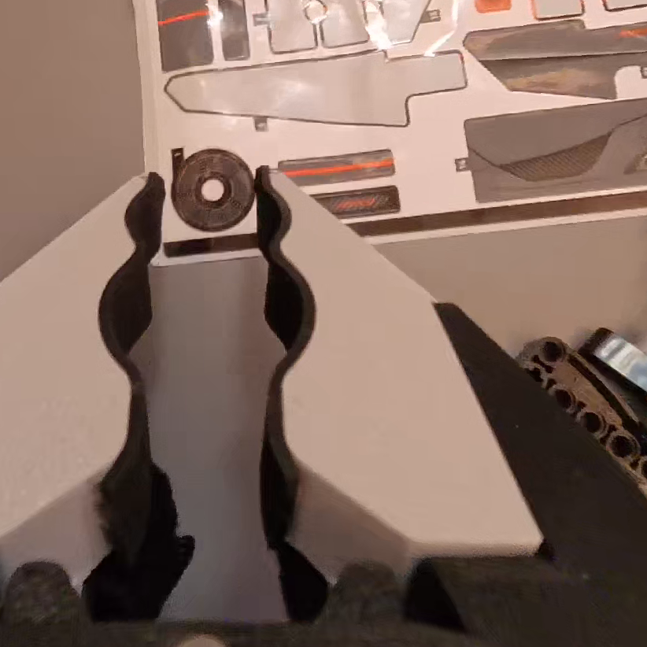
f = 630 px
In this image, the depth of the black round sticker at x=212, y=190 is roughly 0.173m.
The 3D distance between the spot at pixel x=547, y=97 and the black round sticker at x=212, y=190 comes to 0.097m.
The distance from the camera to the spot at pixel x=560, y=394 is 0.170m.
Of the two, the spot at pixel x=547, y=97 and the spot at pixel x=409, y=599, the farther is the spot at pixel x=547, y=97.
